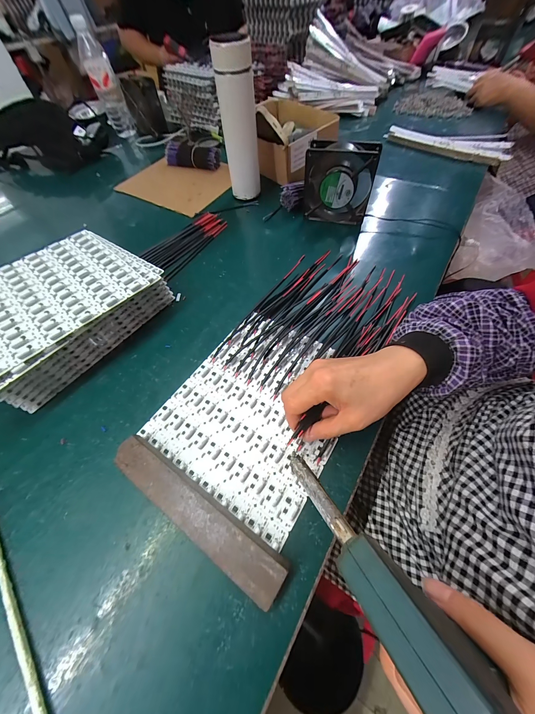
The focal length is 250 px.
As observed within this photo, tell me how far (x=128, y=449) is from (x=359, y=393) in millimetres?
243

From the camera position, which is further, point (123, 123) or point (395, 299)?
point (123, 123)

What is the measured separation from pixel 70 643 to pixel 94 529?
0.077m

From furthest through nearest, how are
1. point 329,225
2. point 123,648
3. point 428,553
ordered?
point 329,225 > point 428,553 > point 123,648

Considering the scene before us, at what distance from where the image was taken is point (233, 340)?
36.0 centimetres

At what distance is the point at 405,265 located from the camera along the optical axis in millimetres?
431

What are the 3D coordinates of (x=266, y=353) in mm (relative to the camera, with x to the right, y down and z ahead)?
(-2, -4, 343)

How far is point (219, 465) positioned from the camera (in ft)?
0.895

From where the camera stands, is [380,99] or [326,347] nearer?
[326,347]

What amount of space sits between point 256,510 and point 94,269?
0.375m

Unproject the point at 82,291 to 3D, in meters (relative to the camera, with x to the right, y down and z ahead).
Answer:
(-0.244, -0.086, 0.332)

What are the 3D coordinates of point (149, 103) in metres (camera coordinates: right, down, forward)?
(-0.317, -0.683, 0.677)

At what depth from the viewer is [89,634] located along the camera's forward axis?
208mm

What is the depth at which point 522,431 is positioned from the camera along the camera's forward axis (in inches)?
8.18

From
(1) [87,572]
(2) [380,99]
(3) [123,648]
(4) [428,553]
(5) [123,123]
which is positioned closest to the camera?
(3) [123,648]

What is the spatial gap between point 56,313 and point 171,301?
0.149m

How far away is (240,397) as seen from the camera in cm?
31.2

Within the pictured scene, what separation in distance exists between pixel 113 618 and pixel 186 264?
46.1cm

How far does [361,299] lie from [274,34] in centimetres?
108.0

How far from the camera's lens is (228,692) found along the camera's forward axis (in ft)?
0.618

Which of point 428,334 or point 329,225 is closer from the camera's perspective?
point 428,334

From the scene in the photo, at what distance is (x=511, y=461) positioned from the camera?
0.220 meters

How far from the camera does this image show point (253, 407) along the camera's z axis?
305 millimetres
